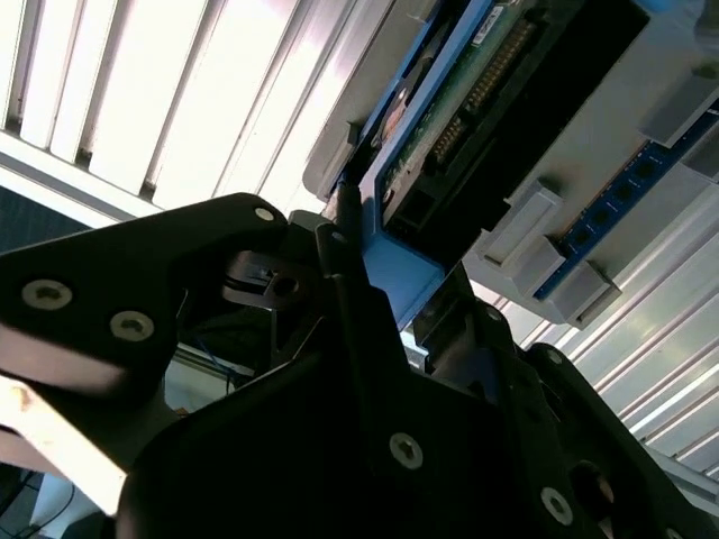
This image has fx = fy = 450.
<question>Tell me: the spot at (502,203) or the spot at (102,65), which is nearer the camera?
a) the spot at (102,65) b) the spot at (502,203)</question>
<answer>b</answer>
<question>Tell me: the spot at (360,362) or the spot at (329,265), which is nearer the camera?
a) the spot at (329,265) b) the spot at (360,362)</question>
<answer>b</answer>
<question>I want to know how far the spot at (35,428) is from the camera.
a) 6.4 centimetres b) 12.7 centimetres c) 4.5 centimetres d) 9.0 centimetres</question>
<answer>a</answer>
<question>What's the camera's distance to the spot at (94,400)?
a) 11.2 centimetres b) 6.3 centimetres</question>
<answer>b</answer>
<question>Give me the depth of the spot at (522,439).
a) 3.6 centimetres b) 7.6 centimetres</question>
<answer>b</answer>
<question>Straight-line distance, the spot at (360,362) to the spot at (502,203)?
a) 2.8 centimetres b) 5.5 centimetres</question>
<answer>b</answer>
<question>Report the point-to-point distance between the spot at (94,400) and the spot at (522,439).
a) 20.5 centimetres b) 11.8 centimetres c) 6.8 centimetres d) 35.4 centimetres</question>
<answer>c</answer>
